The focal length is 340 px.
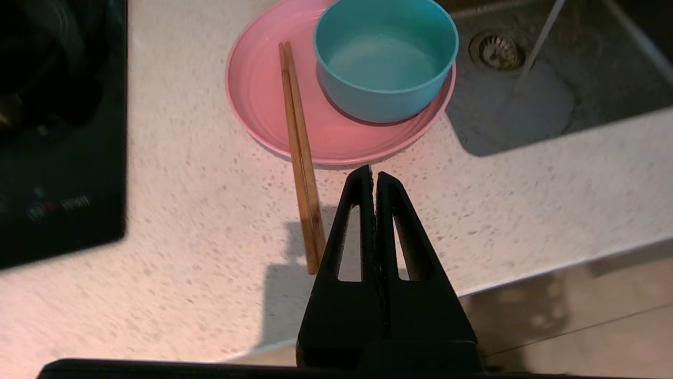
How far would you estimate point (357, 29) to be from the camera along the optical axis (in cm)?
31.8

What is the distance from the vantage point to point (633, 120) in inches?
10.94

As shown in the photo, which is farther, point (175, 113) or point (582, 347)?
point (582, 347)

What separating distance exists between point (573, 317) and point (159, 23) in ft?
3.715

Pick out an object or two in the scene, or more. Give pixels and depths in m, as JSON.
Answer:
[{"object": "pink plate", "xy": [273, 105], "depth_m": 0.301}, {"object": "teal bowl", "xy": [384, 58], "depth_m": 0.313}]

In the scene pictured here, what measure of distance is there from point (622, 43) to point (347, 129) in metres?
0.267

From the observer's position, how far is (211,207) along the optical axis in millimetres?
276

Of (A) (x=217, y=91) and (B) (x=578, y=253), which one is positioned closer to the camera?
(B) (x=578, y=253)

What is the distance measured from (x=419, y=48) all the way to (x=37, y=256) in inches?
14.06

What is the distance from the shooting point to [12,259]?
26.4cm

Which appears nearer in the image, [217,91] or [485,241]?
[485,241]

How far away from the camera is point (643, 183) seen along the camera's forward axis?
0.257 m

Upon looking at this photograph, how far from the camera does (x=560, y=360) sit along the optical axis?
2.937 ft

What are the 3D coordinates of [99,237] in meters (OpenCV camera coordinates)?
(-0.192, 0.034, 0.267)

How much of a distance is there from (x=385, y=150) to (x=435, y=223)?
0.067 metres

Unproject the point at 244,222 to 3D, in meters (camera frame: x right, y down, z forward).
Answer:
(-0.077, 0.023, 0.269)

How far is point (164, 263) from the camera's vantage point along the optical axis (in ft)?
0.858

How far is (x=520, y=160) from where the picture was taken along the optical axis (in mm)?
270
